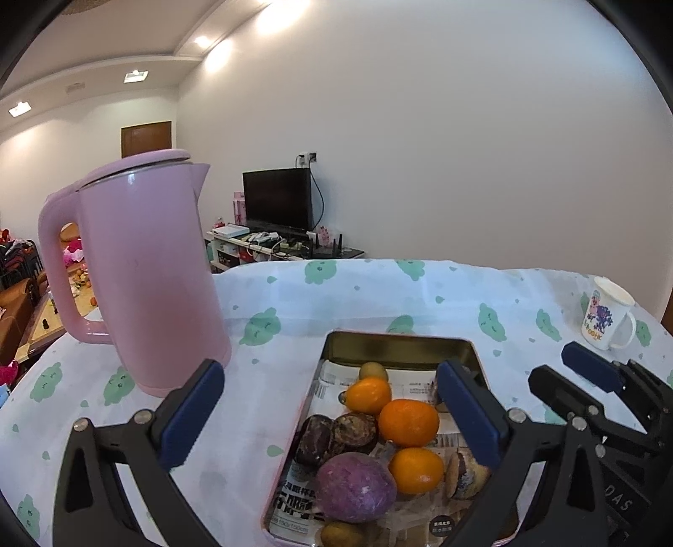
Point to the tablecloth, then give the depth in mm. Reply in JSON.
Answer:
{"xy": [336, 290], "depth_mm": 345}

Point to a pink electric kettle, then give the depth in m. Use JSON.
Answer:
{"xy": [147, 277], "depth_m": 0.174}

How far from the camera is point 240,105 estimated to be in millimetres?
1924

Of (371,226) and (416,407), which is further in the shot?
(371,226)

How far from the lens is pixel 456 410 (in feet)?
0.268

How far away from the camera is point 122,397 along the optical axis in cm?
19.4

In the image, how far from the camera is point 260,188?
6.176 feet

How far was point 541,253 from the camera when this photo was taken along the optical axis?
954 mm

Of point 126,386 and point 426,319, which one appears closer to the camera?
point 126,386

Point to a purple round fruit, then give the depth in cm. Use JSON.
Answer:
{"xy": [356, 487], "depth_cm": 10.8}

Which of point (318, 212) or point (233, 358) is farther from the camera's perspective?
point (318, 212)

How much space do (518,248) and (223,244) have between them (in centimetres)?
225.0

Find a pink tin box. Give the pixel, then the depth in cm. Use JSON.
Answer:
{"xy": [403, 342], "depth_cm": 24.5}

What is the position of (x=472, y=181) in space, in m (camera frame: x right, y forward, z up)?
(0.722, 1.079, 0.542)

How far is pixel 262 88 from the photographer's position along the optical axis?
1.690 meters

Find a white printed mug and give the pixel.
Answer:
[607, 314]

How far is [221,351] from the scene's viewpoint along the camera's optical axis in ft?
0.844

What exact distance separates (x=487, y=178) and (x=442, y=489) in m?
1.330

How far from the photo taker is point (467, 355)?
0.224 m

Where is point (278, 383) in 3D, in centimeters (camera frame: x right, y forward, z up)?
(-5.1, 24.0, -9.6)

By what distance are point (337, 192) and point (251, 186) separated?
80.2cm

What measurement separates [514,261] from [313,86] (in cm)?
171.7
